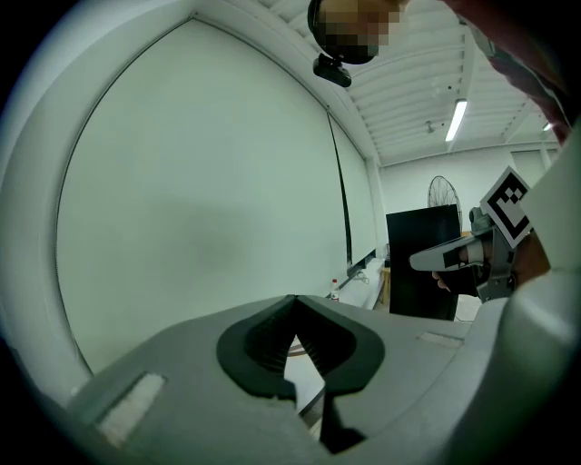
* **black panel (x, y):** (419, 234)
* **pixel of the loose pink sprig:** no loose pink sprig in this image
